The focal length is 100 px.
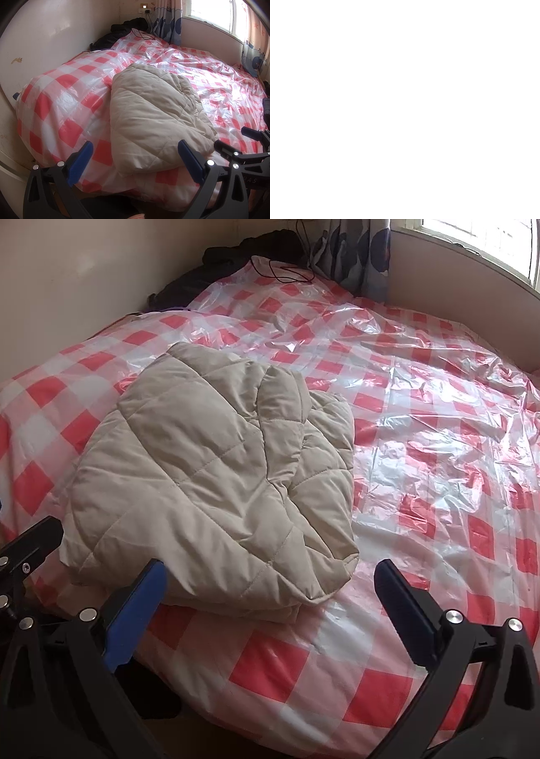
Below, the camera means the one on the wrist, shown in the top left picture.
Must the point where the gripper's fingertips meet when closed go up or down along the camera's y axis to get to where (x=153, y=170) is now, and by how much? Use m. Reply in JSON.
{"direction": "down", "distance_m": 0.071}

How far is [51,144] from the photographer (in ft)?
0.587

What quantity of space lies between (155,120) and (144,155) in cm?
6.6

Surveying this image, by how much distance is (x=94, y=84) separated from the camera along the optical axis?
0.313 meters

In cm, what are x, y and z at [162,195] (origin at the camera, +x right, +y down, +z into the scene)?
(6.3, 18.9, 17.8)

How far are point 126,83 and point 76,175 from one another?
23.3cm

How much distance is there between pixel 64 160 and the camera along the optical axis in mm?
188

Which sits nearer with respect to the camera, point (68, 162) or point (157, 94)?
point (68, 162)

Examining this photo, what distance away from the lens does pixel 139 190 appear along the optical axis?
0.193 m

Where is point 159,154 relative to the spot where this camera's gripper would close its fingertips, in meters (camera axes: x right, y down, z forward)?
(0.040, 0.032, 0.027)

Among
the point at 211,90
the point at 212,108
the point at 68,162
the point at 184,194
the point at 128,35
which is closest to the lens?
the point at 68,162

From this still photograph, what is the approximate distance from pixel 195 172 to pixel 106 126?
255 millimetres

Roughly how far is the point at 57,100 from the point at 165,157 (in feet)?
0.908

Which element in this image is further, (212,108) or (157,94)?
(212,108)

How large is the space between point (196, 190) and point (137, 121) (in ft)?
0.756

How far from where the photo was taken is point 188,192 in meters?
0.172

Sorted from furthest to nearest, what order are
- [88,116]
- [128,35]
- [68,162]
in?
[128,35]
[88,116]
[68,162]

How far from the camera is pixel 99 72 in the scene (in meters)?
0.354

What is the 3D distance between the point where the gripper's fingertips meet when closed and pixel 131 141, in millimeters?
46

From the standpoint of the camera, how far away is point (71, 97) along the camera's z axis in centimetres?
24.4

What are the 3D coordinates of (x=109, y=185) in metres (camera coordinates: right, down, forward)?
(-0.059, 0.167, 0.192)

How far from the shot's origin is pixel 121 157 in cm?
16.6

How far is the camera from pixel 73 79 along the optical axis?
26.9 centimetres

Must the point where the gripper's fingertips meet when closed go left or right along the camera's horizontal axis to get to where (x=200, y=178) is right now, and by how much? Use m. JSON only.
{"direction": "right", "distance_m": 0.052}

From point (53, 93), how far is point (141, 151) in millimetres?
261

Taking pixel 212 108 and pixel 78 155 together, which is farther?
pixel 212 108

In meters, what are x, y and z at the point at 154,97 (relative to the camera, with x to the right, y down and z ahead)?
(0.042, -0.034, 0.224)
